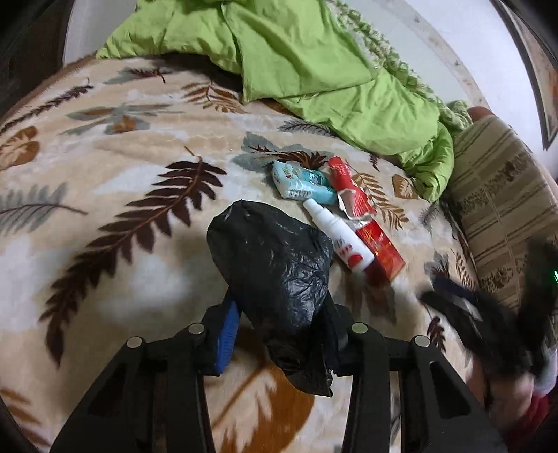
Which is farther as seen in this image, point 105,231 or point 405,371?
point 105,231

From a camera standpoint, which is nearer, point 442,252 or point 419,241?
point 419,241

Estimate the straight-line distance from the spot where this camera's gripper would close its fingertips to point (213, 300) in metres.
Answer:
0.051

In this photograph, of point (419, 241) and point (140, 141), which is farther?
point (419, 241)

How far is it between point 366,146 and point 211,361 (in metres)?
0.541

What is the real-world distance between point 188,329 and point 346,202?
0.228 m

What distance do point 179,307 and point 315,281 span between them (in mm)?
97

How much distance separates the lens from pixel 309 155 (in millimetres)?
314

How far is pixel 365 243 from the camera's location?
22.9cm

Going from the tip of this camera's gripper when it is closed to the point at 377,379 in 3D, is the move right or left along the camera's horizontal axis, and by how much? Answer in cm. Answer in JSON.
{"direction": "right", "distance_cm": 3.1}

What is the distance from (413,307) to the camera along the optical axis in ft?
0.772

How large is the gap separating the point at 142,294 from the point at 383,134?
1.865 feet

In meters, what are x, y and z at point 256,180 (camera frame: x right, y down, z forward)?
(-0.024, -0.058, 0.236)

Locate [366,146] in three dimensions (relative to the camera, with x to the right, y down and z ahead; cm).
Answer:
(22.0, -21.4, 47.4)

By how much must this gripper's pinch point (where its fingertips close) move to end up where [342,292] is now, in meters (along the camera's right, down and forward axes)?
(0.065, 0.026, 0.074)

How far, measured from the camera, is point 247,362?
0.418ft

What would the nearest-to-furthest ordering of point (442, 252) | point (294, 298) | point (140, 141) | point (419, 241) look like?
1. point (294, 298)
2. point (140, 141)
3. point (419, 241)
4. point (442, 252)

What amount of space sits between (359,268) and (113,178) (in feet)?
0.858

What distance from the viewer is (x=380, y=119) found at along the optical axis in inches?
17.54

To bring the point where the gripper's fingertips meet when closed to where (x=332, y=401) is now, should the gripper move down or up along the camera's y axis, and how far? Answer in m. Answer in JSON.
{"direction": "down", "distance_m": 0.102}

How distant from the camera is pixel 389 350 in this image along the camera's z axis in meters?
0.064

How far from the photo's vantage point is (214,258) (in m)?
0.101

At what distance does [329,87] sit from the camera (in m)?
0.377

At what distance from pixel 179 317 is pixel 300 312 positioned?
0.291 ft

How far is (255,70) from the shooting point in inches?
12.11

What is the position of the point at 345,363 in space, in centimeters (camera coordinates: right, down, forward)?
(2.4, 4.7, 6.3)

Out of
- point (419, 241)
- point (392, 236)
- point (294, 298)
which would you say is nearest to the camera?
point (294, 298)
